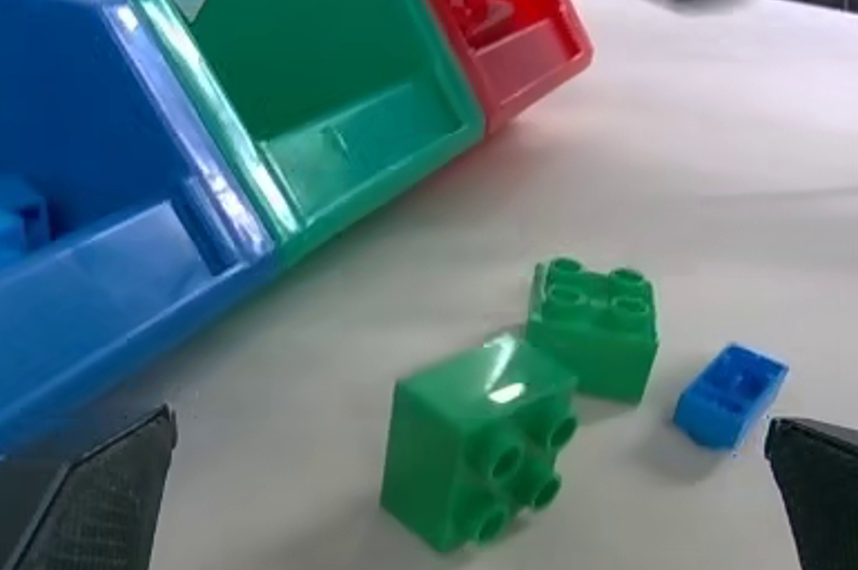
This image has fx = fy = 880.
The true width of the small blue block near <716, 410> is 1.8 centimeters.
